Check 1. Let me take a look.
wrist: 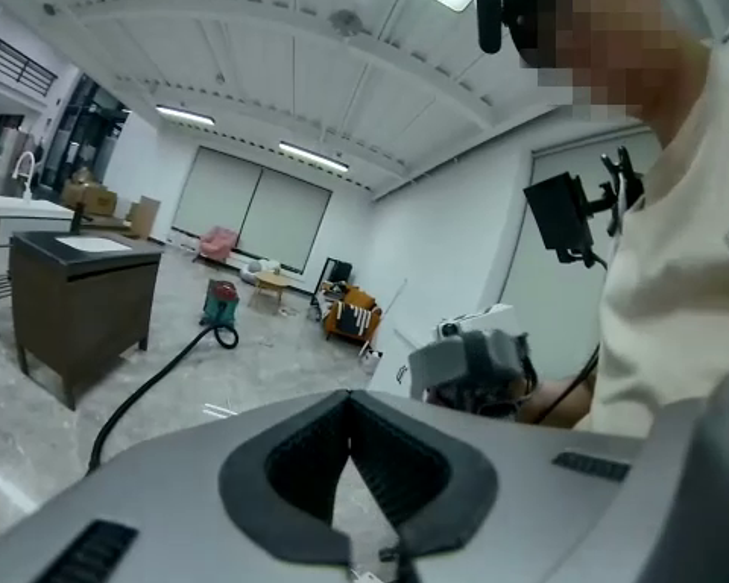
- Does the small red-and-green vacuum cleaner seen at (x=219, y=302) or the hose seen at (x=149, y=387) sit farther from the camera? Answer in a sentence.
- That would be the small red-and-green vacuum cleaner.
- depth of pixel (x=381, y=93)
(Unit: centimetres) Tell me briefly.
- Maybe 193cm.
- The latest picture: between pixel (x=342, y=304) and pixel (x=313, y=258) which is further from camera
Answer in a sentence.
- Pixel (x=313, y=258) lies farther out.
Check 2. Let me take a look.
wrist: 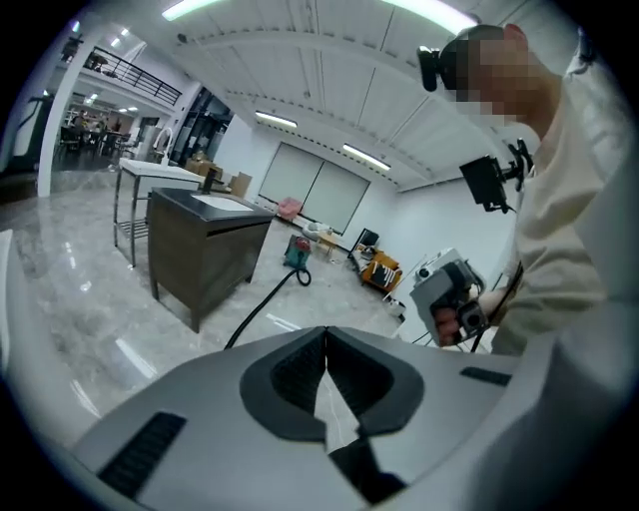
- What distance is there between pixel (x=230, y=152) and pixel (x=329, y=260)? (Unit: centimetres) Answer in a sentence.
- They're about 554cm apart.
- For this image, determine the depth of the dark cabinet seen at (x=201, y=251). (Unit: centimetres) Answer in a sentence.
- The camera is 54cm from the dark cabinet seen at (x=201, y=251).
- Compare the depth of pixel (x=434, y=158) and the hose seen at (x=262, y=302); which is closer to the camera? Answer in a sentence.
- The closer one is the hose seen at (x=262, y=302).
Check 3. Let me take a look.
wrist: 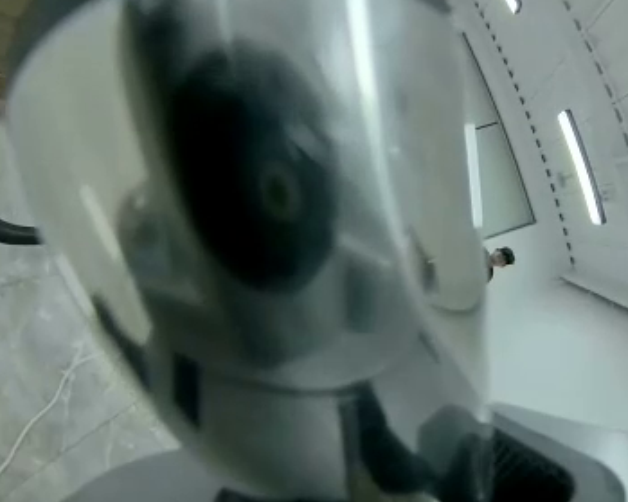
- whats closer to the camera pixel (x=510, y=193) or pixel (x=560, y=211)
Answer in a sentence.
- Pixel (x=560, y=211) is the nearer one.
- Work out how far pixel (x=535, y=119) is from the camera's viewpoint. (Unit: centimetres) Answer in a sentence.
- I'd say 280cm.
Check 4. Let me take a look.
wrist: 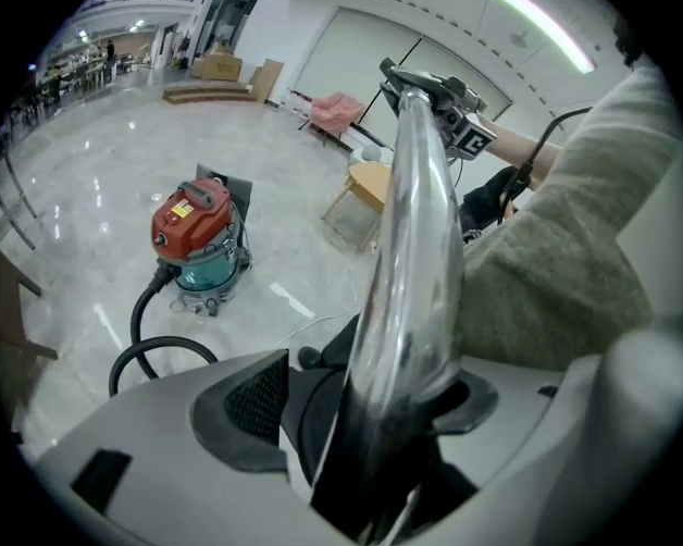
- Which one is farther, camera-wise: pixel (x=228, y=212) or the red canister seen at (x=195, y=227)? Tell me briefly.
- Farther: pixel (x=228, y=212)
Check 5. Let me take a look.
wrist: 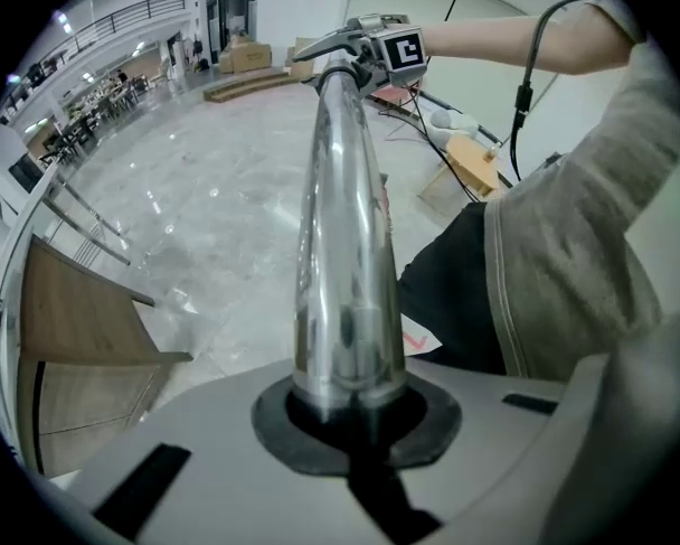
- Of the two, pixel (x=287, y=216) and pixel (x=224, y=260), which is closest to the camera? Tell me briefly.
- Pixel (x=224, y=260).
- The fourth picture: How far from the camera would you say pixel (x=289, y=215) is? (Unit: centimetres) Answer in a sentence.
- It's 113cm away.
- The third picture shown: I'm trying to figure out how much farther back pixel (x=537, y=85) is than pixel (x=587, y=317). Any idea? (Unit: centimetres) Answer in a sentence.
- That's about 57cm.
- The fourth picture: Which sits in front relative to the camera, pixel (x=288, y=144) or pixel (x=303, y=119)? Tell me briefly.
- Looks like pixel (x=288, y=144).
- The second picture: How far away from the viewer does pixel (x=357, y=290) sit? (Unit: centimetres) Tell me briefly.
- Roughly 252cm.
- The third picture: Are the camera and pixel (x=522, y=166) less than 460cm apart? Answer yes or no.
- yes
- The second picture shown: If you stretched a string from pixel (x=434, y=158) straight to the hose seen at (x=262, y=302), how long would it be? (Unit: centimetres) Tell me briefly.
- About 355cm, straight-line.
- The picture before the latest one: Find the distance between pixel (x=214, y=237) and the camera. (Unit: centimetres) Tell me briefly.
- Approximately 45cm.
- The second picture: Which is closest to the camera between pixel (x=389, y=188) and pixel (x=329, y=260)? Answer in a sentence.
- I'd say pixel (x=329, y=260).
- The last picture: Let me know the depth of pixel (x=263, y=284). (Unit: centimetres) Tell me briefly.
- 84cm or so.
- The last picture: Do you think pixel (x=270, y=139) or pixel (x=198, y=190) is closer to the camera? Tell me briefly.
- Going with pixel (x=198, y=190).
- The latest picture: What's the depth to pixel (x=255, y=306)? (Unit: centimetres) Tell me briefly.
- Roughly 79cm from the viewpoint.
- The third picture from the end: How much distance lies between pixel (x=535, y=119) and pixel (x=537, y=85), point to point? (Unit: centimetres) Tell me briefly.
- Close to 56cm.
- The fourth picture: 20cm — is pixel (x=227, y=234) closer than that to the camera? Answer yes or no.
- no
